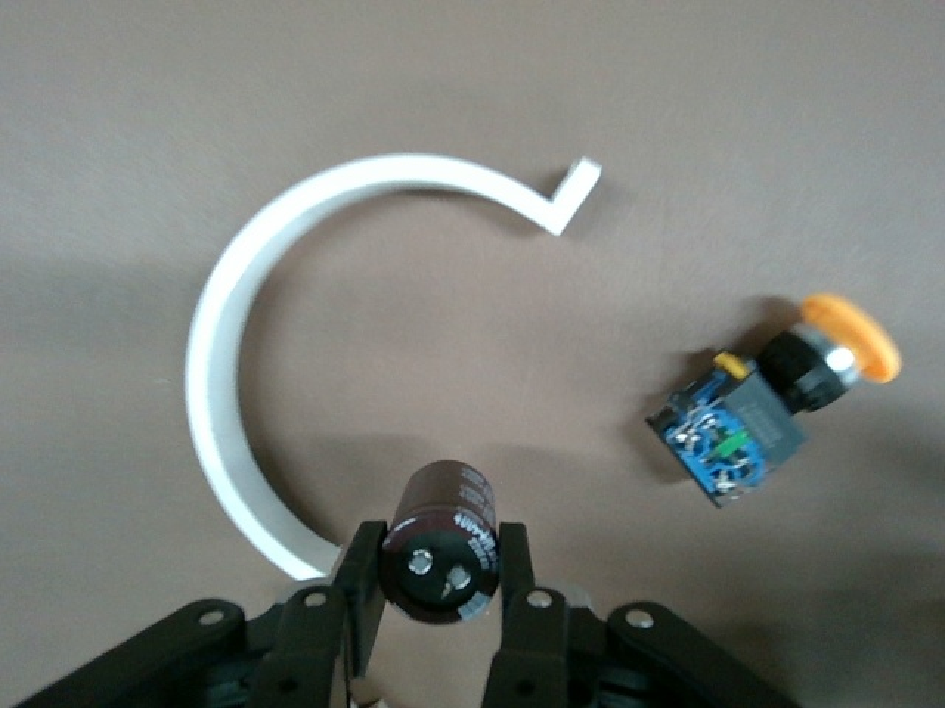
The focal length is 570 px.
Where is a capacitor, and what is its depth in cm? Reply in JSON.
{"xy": [440, 545], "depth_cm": 13.7}
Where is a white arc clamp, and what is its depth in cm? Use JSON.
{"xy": [284, 539], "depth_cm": 20.5}
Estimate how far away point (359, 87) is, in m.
0.205
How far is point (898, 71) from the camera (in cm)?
20.4
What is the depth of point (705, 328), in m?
0.216
